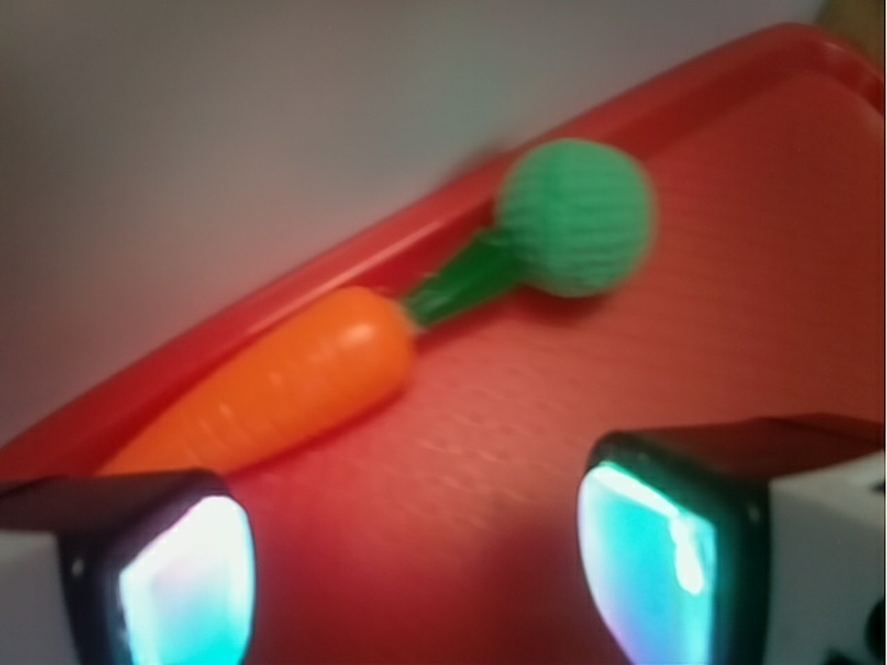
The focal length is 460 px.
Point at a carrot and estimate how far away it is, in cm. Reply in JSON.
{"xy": [340, 356], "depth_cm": 9.4}
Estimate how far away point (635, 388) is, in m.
0.107
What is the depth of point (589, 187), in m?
0.092
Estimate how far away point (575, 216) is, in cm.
9.2
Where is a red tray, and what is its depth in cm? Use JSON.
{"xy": [417, 532], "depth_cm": 9.5}
